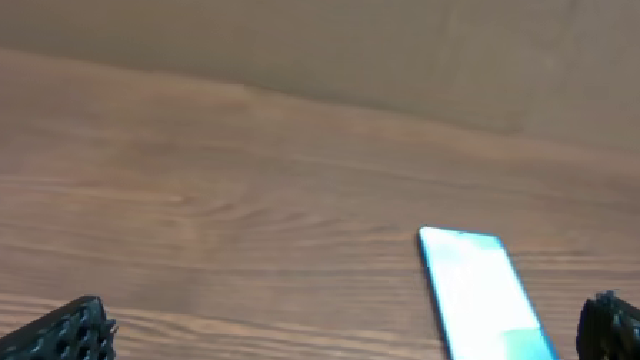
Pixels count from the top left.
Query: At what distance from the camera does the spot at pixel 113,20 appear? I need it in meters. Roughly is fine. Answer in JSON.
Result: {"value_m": 0.58}
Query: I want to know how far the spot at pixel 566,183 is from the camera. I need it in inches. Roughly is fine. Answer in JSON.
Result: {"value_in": 21}
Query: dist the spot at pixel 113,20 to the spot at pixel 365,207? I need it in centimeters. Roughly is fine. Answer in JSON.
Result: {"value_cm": 41}
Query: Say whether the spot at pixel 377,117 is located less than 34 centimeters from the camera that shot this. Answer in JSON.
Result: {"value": false}
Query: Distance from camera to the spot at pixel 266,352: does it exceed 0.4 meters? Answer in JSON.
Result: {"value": false}
